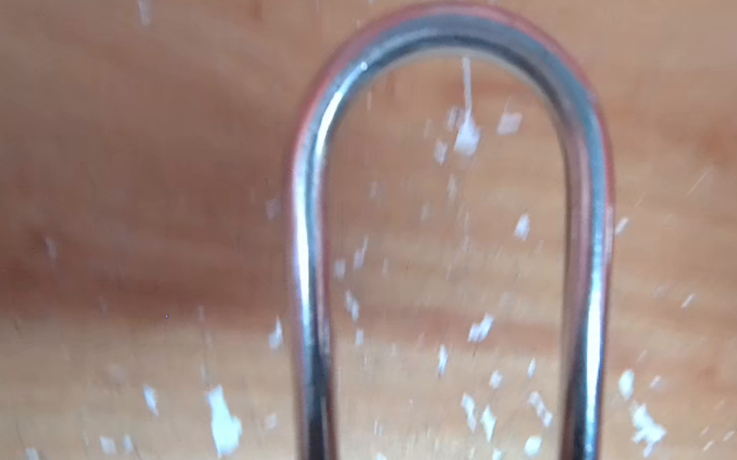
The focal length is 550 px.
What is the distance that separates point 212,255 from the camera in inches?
8.17

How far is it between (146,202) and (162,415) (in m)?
0.07

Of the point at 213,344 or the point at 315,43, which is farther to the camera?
the point at 315,43

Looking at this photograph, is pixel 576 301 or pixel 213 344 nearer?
pixel 576 301

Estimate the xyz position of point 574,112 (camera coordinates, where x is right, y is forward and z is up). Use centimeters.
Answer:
(2.8, 7.0, 1.5)

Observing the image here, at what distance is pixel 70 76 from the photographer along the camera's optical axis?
0.21 metres

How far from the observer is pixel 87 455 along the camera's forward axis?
0.633ft

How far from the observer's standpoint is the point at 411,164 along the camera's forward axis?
0.23 metres

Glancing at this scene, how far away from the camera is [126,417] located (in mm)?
196

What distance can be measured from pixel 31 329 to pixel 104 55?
0.09 meters

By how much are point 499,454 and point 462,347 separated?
0.04 metres

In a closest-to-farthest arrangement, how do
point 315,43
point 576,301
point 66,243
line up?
point 576,301 < point 66,243 < point 315,43

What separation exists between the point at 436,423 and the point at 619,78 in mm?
170

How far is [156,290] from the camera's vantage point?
0.20 meters

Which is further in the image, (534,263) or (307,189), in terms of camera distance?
(534,263)

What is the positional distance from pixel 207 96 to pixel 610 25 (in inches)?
7.27

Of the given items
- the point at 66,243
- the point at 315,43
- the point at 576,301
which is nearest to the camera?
the point at 576,301

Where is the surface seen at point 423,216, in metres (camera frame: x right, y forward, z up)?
(0.024, 0.223, 0.005)

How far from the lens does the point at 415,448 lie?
0.21 meters

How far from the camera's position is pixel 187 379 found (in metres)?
0.20

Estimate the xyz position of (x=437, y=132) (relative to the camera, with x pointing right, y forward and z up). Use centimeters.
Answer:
(3.0, 22.9, 3.8)

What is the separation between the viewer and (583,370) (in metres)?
0.07
